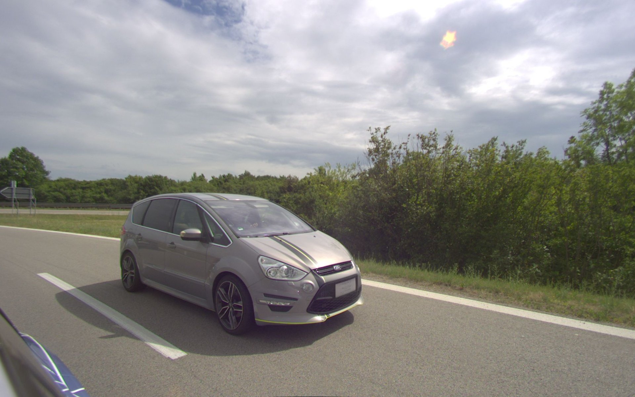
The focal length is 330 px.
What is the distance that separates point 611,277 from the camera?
346 inches

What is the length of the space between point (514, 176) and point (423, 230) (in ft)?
9.83

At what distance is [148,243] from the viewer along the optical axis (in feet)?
16.4

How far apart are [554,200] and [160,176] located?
73.7 meters

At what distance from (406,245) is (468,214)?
7.46 ft

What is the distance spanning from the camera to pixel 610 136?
16176 mm

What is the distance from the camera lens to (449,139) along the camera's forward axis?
36.4 feet

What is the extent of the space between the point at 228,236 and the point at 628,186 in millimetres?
10875

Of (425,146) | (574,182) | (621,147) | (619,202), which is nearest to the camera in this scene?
(619,202)

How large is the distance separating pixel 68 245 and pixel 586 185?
17.4 meters

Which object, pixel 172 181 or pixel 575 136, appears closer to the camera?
pixel 575 136

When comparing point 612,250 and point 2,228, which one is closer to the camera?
point 612,250

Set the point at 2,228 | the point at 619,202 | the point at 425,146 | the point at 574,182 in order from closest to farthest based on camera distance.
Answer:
1. the point at 619,202
2. the point at 574,182
3. the point at 425,146
4. the point at 2,228

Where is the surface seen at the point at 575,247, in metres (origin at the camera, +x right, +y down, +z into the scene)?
(7.44, 1.38, 9.35)

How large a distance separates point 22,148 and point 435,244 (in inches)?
3506

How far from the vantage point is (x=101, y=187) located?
231 ft

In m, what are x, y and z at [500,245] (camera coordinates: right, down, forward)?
(5.51, 1.36, 9.66)

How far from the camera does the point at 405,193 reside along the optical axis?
481 inches

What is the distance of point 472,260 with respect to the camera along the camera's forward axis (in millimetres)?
10100

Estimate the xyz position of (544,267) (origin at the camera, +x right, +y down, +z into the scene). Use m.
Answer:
(6.55, 1.93, 9.31)

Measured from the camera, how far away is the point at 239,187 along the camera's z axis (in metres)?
71.6

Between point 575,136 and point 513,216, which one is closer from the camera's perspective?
point 513,216

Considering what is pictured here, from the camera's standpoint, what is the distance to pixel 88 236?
592 inches
